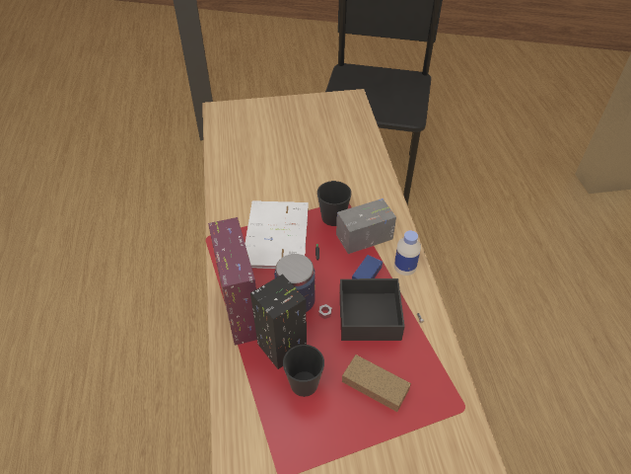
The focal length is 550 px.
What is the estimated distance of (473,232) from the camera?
2.442m

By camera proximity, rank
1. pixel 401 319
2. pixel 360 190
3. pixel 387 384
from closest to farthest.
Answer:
pixel 387 384 → pixel 401 319 → pixel 360 190

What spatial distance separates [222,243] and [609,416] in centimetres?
155.2

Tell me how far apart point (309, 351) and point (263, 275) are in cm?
27.0

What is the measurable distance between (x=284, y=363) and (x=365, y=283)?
278 millimetres

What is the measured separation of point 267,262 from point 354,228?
0.214 metres

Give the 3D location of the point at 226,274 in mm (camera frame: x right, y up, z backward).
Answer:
(-163, -68, -1010)

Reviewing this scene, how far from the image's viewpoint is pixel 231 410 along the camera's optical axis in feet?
3.441

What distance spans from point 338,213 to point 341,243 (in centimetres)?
8.2

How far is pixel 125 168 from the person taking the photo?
8.946 feet

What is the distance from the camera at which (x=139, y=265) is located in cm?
231.6

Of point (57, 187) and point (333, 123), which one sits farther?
point (57, 187)

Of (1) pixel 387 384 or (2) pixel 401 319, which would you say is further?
(2) pixel 401 319

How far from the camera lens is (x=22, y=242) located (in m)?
2.400

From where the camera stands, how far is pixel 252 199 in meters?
1.432

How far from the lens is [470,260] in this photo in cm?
233.6

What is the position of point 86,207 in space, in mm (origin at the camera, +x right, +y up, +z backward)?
(-1055, 134, -2542)

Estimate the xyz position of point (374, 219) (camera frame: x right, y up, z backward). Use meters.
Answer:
(0.135, 0.040, -1.273)

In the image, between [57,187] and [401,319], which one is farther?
[57,187]

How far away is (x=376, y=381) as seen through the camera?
1057 mm

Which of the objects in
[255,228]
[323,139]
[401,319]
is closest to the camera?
[401,319]

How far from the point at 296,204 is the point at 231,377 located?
48.7 centimetres

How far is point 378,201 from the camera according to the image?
4.304ft
